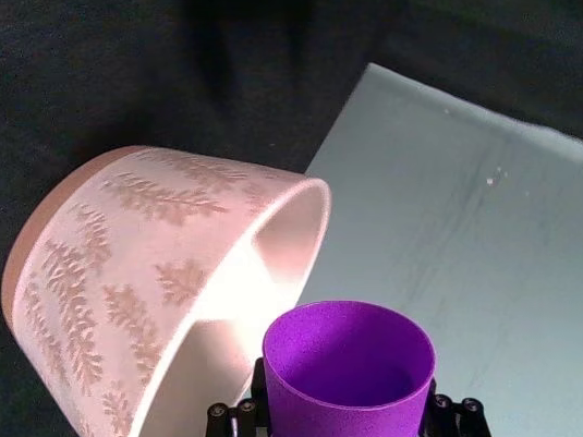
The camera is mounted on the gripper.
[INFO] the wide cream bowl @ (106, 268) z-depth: 13 centimeters
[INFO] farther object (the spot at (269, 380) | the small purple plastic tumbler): the small purple plastic tumbler
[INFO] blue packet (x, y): blue packet not visible
